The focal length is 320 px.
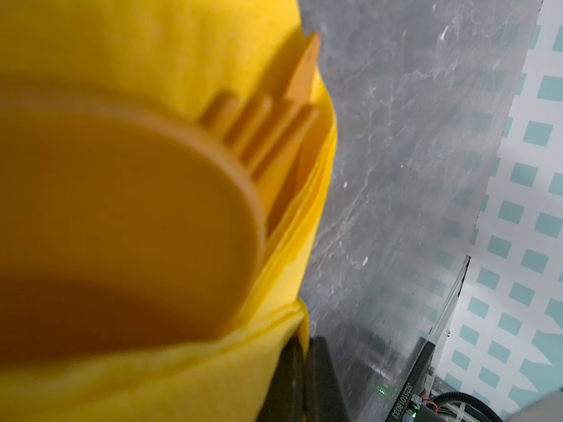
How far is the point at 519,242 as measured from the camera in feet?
1.591

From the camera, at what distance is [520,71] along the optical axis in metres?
0.365

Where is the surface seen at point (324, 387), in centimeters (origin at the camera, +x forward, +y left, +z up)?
(7.6, -1.0, -3.7)

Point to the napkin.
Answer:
(138, 0)

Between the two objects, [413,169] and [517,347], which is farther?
[517,347]

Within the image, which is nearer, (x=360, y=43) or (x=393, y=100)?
(x=360, y=43)

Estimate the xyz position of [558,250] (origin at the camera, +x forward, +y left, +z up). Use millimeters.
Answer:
(453, -415, -54)

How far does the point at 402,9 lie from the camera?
8.8 cm

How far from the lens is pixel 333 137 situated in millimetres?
80

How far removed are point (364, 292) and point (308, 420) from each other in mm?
81

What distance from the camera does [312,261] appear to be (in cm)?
9.6

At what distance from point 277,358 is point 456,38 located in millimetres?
145

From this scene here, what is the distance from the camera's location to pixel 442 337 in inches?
21.06

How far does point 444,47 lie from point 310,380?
131 mm

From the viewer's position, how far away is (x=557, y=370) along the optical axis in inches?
19.85

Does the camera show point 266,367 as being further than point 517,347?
No

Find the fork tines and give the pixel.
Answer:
[260, 123]

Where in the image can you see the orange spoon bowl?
[63, 220]

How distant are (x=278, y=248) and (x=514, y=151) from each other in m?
0.526

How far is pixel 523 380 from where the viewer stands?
21.50 inches
